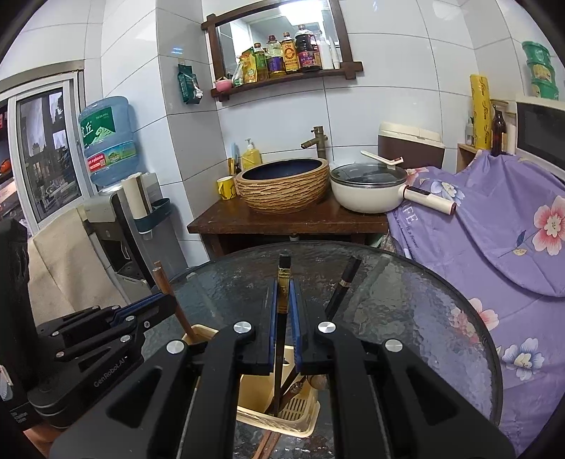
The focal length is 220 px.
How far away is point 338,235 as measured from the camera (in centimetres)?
74.4

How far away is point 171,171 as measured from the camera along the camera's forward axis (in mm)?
847

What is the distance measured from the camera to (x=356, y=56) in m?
0.75

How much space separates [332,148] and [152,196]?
89.4 cm

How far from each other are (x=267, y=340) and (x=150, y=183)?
1015 millimetres

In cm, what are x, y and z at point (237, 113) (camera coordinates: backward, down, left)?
(-104.3, -62.5, 24.0)

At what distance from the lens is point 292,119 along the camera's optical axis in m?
1.00

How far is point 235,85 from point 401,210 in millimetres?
926

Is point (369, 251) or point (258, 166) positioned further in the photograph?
point (258, 166)

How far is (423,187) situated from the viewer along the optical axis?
58.7cm

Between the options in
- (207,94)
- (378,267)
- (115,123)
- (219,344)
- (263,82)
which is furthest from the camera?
(207,94)

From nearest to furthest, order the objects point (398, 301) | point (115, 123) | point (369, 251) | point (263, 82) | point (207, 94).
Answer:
1. point (398, 301)
2. point (369, 251)
3. point (115, 123)
4. point (263, 82)
5. point (207, 94)

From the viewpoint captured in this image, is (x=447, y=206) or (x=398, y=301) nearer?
(x=398, y=301)

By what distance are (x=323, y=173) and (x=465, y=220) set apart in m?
0.53

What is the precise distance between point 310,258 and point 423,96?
96.1 cm

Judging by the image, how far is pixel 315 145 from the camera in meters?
1.03

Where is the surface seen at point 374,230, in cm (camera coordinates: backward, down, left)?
(-66.4, 0.5, -29.9)

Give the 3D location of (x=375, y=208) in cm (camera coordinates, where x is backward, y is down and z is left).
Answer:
(-66.1, -6.9, -30.1)

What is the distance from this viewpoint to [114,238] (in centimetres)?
75.5

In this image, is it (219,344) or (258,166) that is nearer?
(219,344)

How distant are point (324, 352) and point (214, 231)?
2.740 ft

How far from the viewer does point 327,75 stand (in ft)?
2.65

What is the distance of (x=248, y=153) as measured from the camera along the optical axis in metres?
1.07
